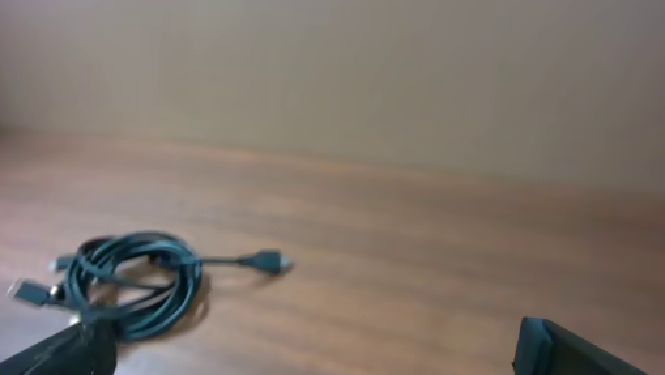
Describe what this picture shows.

A coiled dark cable with connectors on its ends lies on a brown surface in front of a plain pale wall, with dark gripper tips at the bottom corners.

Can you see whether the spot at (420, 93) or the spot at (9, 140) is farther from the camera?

Between the spot at (9, 140) and the spot at (420, 93), the one that lies farther from the camera is the spot at (9, 140).

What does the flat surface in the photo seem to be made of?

It seems to be made of wood, or something with a wood-like finish.

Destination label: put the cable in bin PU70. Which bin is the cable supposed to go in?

The cable should go in bin PU70.

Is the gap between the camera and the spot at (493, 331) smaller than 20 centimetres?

No

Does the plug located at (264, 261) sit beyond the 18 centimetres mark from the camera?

Yes

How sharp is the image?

Blurry and soft overall

